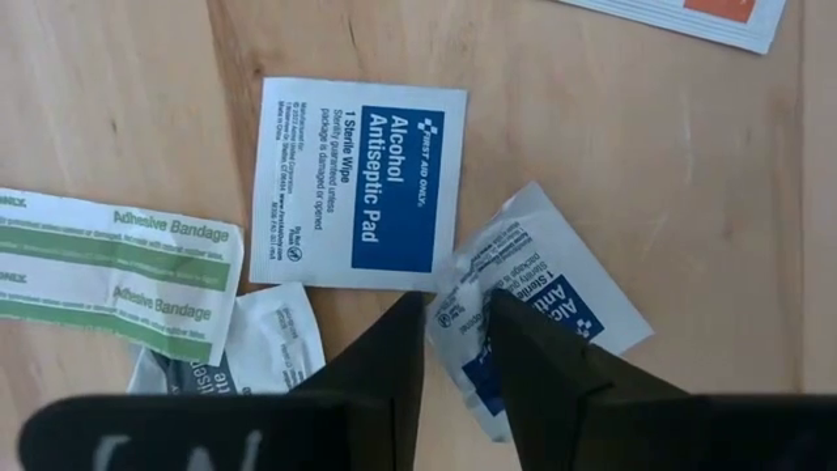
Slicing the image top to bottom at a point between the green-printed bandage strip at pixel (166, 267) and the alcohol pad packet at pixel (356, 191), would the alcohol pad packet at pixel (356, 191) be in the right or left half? right
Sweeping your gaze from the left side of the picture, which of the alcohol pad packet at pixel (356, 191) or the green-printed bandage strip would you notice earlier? the green-printed bandage strip
